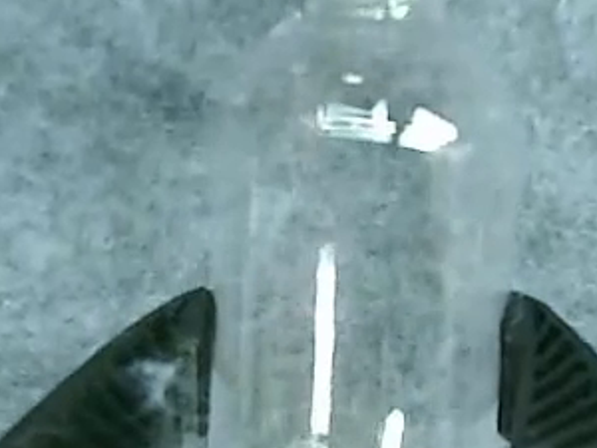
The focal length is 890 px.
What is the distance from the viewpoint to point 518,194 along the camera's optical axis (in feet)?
0.448

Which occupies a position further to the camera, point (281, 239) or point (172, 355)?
point (281, 239)

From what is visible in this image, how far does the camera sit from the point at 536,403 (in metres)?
0.101

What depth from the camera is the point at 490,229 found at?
5.30 inches

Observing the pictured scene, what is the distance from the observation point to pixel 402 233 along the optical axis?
130 millimetres

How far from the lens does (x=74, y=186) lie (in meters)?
0.139

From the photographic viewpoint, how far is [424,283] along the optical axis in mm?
132

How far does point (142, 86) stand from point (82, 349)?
1.83 inches

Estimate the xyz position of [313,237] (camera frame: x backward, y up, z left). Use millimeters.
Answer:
(-129, -2, -2)

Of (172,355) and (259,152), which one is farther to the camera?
(259,152)

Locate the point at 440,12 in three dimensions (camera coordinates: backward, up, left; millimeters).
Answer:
(-126, 30, -20)

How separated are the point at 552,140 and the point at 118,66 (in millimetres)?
65

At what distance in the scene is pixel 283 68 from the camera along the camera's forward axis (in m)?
0.130

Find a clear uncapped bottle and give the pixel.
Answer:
(367, 132)

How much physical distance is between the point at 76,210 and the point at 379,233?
4.7 centimetres

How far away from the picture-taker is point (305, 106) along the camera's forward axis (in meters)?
0.128

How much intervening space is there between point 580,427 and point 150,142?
0.241 feet
